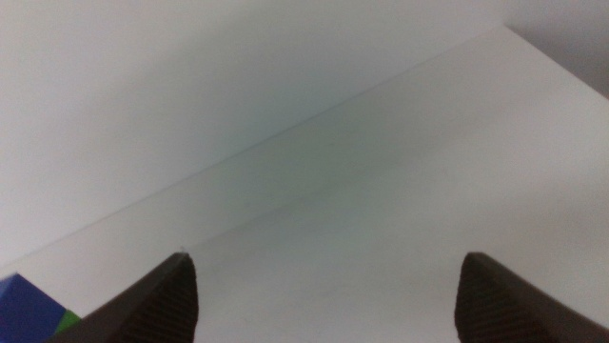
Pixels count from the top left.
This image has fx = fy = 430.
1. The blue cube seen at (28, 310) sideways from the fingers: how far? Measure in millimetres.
It comes to 208mm left.
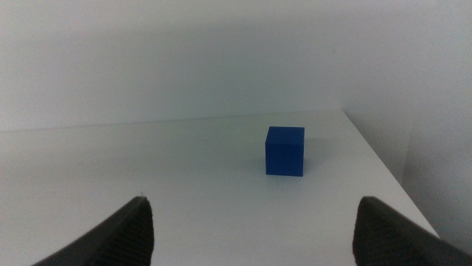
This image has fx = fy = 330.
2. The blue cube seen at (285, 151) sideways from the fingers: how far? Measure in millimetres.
It comes to 60mm right.
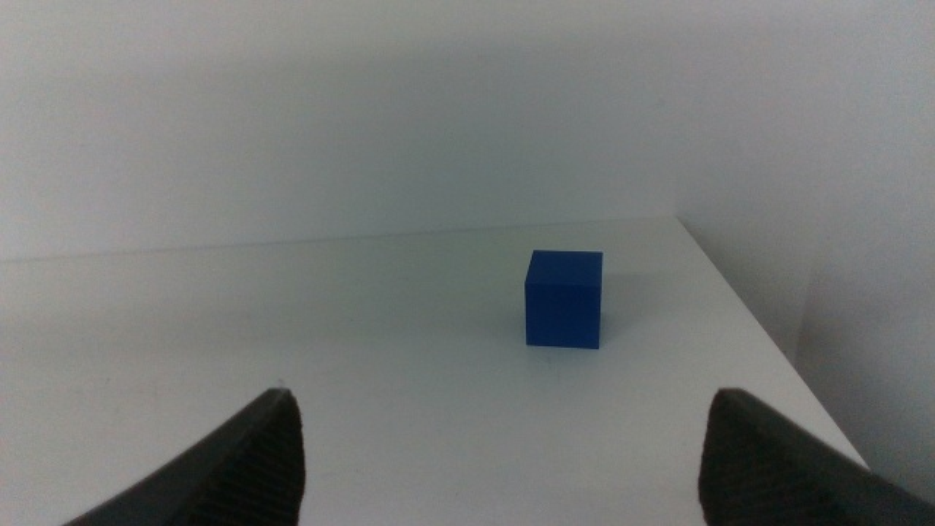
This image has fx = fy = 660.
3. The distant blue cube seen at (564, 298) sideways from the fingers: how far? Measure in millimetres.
It comes to 59mm right.
